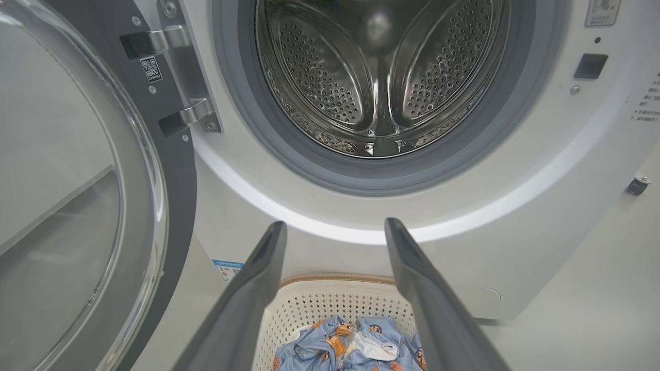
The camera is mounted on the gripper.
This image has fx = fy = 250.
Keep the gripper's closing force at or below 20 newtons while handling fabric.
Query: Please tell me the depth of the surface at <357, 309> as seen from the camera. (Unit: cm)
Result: Roughly 46.7cm
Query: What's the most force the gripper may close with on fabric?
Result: The gripper may close with at most 20 newtons on fabric.
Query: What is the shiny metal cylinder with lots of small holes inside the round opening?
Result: A washing machine drum
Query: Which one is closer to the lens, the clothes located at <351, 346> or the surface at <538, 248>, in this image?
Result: The surface at <538, 248>
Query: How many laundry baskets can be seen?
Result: One
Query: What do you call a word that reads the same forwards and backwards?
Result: A word that reads the same in both directions is called a palindrome.
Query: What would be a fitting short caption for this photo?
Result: Laundry day at the front-loader
